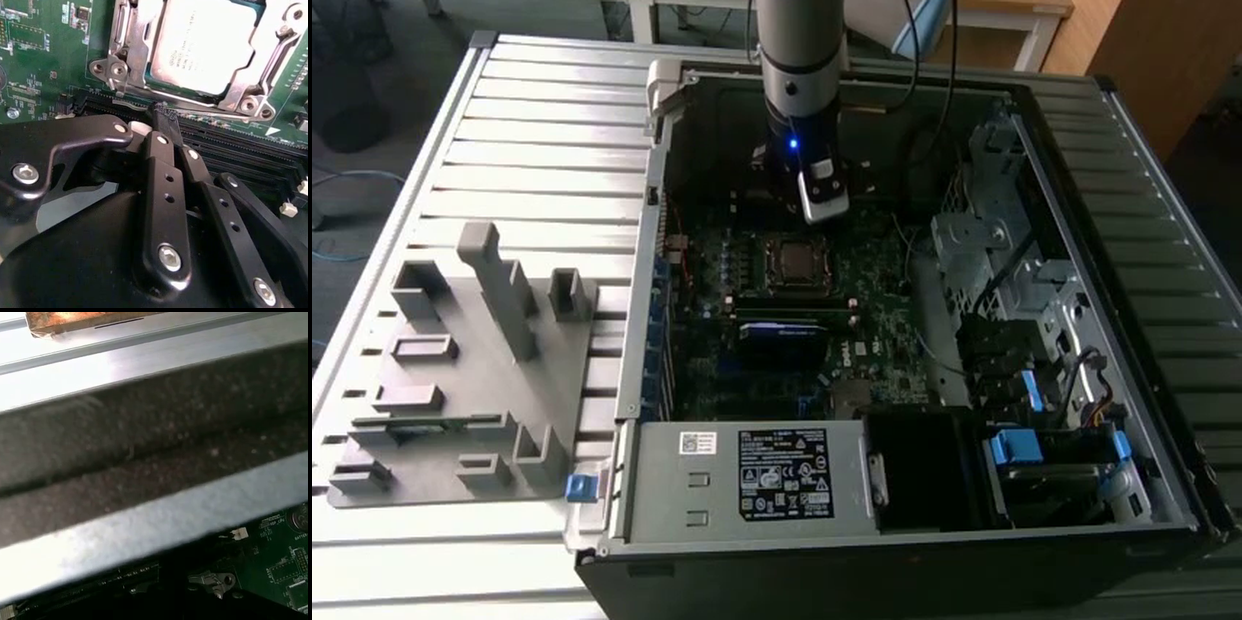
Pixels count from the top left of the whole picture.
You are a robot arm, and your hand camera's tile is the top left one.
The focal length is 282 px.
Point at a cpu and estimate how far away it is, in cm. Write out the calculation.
Pixel: (208, 42)
Opposite edges: (159, 32), (251, 55)
Size in pixels = √((251 − 159)² + (55 − 32)²) = 95 px
Actual size ≈ 4.3 cm
Depth = focal length × actual size / size in pixels = 282 × 4.3 / 95 = 12.8 cm
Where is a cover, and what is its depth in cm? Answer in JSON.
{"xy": [125, 31], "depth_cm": 13.2}
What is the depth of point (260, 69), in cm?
13.1
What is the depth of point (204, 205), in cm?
9.5
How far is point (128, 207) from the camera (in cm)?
8.4
